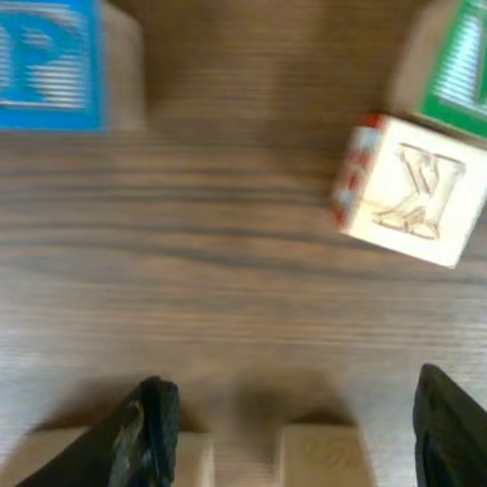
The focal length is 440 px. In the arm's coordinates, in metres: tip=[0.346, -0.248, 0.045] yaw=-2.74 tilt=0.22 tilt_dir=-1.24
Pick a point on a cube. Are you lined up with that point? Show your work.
Cube: pixel (323, 460)
Going straight down, the gripper lands at: (275, 305)
Gap right in the picture ≈ 0.016 m
Gap up in the picture ≈ -0.049 m
Picture right, in the arm's axes = (cos(yaw), sin(yaw)) = (cos(-2.74), sin(-2.74)) = (-0.920, -0.391)
Picture up, in the arm's axes = (-sin(yaw), cos(yaw)) = (0.391, -0.920)
Move = gap right × picture right + gap up × picture up = 0.016 × (-0.920, -0.391) + (-0.049) × (0.391, -0.920) = (-0.034, 0.039) m
Target = tip + move = (0.346, -0.248) + (-0.034, 0.039) = (0.312, -0.209) m
Length of the move = √((-0.034)² + 0.039²) = 0.052 m
Lined up (within 0.02 m)? 0.052 ≥ 0.02, so no
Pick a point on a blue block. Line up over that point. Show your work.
Blue block: pixel (26, 42)
Going straight down, the gripper lands at: (275, 305)
Gap right in the picture ≈ -0.057 m
Gap up in the picture ≈ 0.075 m
Picture right, in the arm's axes = (cos(yaw), sin(yaw)) = (cos(-2.74), sin(-2.74)) = (-0.920, -0.391)
Picture up, in the arm's axes = (-sin(yaw), cos(yaw)) = (0.391, -0.920)
Move = gap right × picture right + gap up × picture up = -0.057 × (-0.920, -0.391) + 0.075 × (0.391, -0.920) = (0.082, -0.047) m
Target = tip + move = (0.346, -0.248) + (0.082, -0.047) = (0.428, -0.295) m
Length of the move = √(0.082² + (-0.047)²) = 0.095 m
Lined up before moving (within 0.02 m)? 0.095 ≥ 0.02, so no
